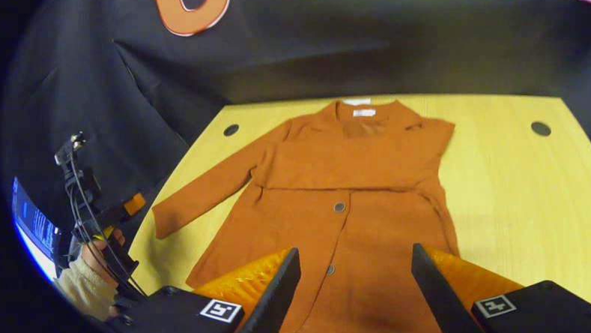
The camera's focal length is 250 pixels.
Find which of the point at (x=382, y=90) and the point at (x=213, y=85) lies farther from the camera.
The point at (x=213, y=85)

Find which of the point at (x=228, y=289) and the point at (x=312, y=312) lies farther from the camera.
The point at (x=312, y=312)

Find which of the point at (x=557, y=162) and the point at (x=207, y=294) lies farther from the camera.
The point at (x=557, y=162)

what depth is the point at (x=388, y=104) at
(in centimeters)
Roughly 55.7 centimetres

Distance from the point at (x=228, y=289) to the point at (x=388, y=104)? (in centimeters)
Roughly 58.2 centimetres

